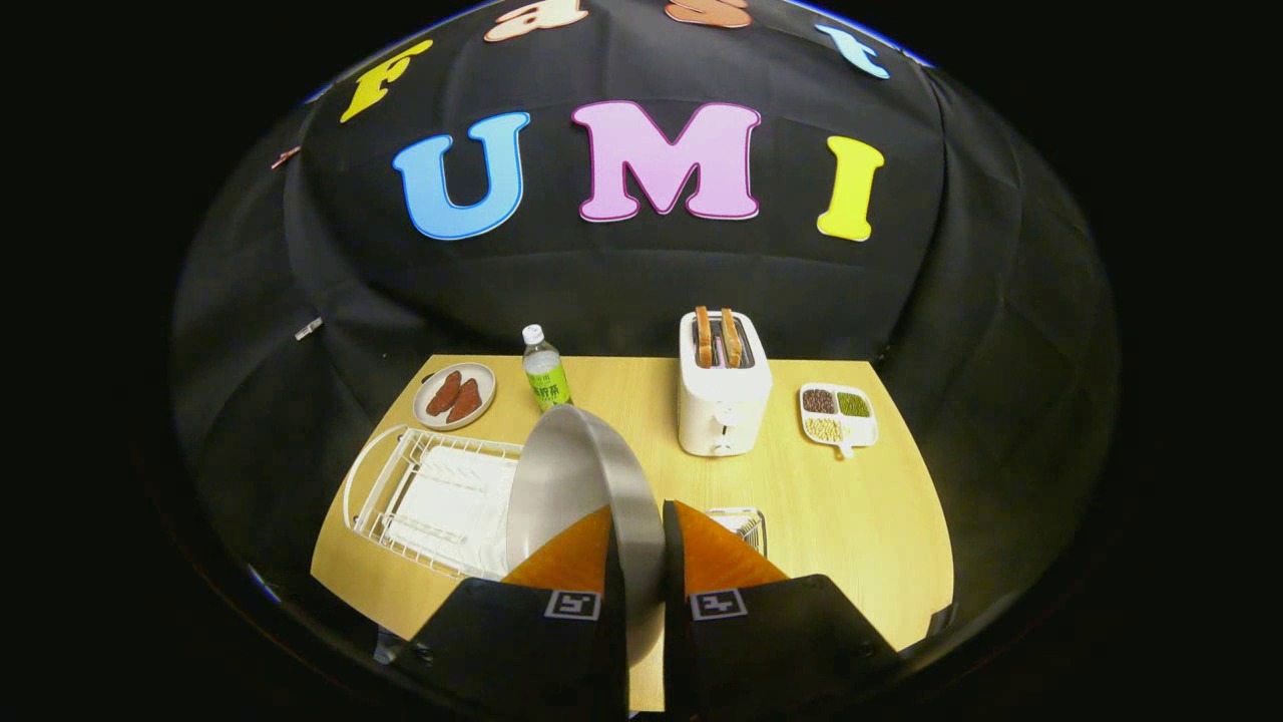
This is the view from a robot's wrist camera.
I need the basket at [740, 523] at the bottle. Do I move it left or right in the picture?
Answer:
left
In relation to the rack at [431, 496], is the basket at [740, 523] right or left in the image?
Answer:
right
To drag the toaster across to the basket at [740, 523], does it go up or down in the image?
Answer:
down
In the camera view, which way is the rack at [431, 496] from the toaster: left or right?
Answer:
left
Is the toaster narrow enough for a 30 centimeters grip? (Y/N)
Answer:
Y
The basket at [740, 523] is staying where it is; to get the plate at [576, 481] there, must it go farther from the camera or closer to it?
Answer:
farther
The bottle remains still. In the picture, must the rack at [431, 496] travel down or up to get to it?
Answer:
up
